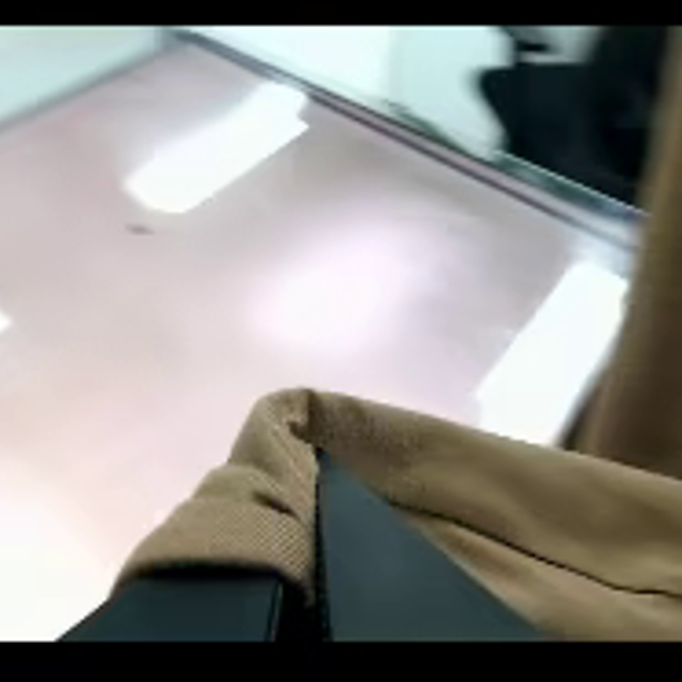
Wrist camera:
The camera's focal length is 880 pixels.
Distance from camera to the spot at pixel x=163, y=445: does it exceed 200 centimetres? (Y/N) N
Distance from camera to the spot at pixel x=419, y=405: does it exceed 40 centimetres? (Y/N) Y
Distance from camera to the spot at pixel x=438, y=306: does it exceed 200 centimetres? (Y/N) N
